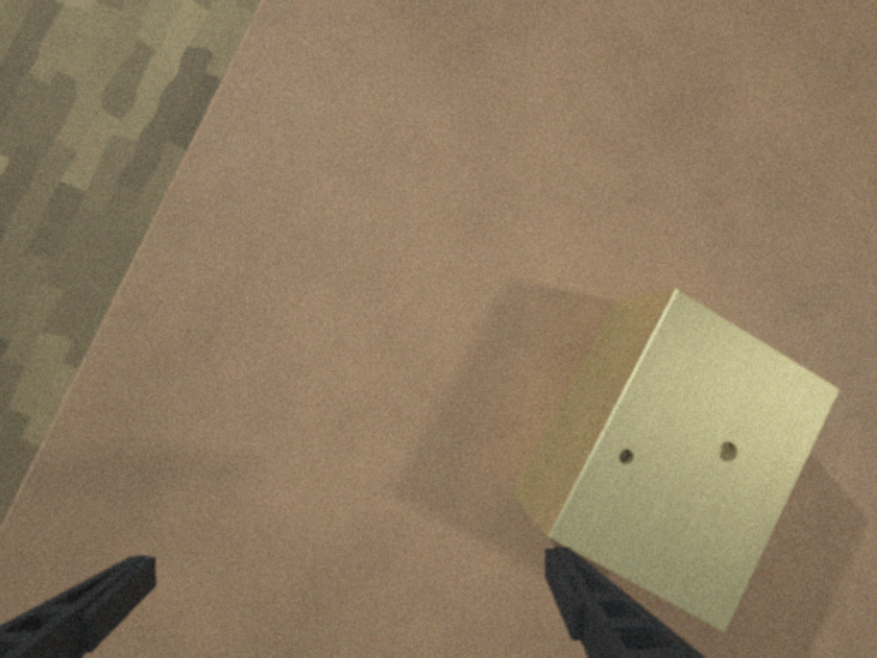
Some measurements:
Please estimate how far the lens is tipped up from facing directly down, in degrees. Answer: 7
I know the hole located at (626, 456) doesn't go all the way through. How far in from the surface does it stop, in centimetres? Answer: 0.4
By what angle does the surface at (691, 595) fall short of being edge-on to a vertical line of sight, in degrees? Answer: 90
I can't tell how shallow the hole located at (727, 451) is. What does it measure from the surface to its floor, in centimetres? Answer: 0.3
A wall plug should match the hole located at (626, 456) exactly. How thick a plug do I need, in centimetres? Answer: 0.5
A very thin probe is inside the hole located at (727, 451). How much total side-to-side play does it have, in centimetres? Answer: 0.7
